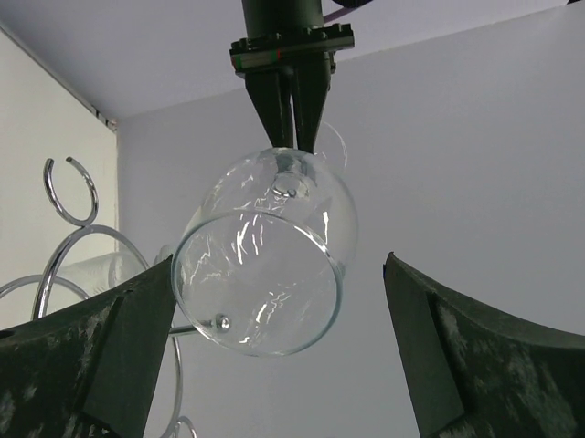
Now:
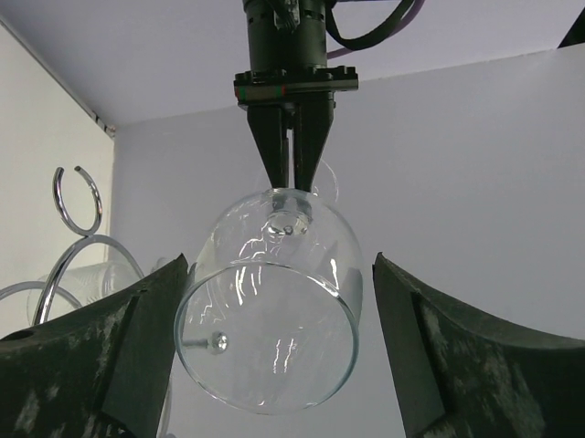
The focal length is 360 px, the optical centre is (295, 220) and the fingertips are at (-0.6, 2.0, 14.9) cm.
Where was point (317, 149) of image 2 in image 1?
[317, 111]
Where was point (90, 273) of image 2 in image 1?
[96, 265]
